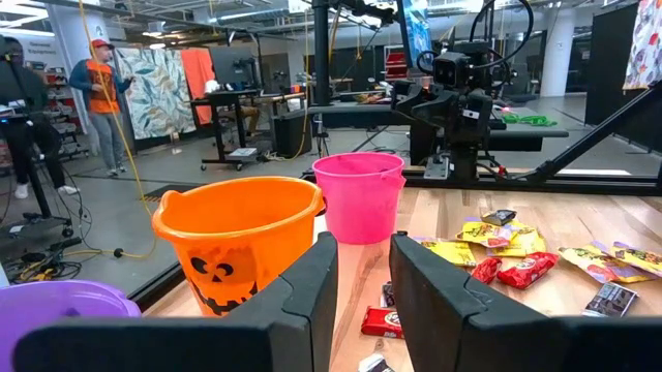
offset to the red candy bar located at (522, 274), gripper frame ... right 0.209 m / down 0.170 m / forward 0.235 m
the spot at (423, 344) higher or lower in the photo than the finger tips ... lower
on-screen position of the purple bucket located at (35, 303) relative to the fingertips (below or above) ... below
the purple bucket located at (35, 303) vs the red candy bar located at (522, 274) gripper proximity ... the purple bucket
